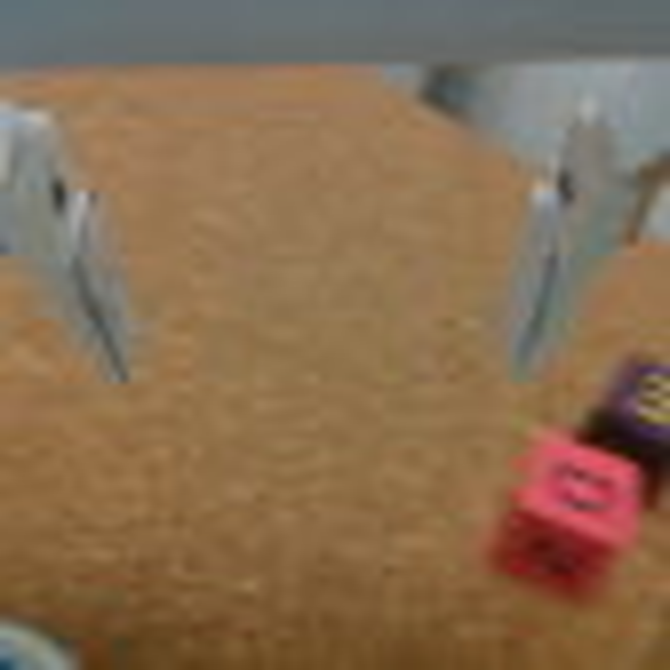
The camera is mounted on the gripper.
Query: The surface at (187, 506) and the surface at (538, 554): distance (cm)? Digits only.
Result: 11.8
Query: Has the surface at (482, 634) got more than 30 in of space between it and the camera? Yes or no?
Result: no
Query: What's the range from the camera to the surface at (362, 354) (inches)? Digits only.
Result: 13.6
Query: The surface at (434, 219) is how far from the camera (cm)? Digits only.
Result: 41.7
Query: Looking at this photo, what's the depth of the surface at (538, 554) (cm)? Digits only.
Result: 27.5
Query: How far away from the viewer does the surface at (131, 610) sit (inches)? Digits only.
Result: 10.2
